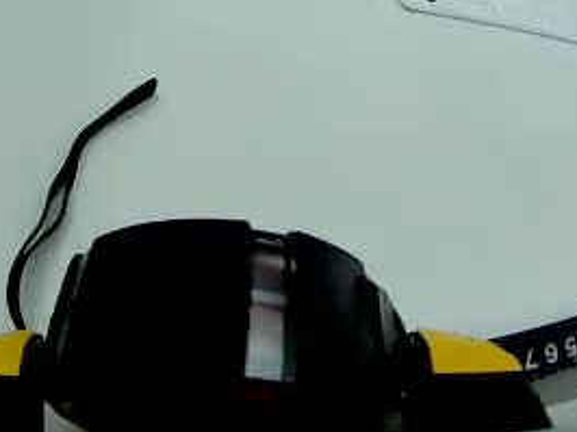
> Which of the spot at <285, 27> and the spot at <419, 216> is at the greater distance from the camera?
The spot at <285, 27> is the more distant one.
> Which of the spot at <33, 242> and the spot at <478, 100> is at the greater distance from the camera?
The spot at <478, 100> is the more distant one.
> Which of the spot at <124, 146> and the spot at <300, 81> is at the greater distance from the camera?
The spot at <300, 81> is the more distant one.
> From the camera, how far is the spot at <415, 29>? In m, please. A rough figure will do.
Looks like 0.32 m.
